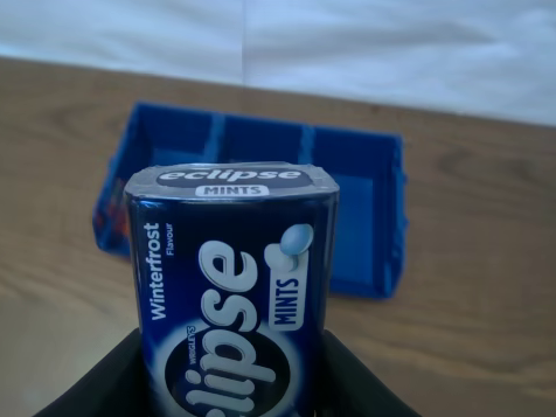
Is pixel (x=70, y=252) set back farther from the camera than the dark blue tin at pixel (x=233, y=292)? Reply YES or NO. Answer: YES
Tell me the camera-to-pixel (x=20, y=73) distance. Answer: 54.4 cm
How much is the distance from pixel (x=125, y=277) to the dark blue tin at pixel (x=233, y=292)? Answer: 38.0 cm
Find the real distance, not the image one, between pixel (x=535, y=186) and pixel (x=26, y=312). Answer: 61.8 cm
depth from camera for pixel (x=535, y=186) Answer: 51.1 cm
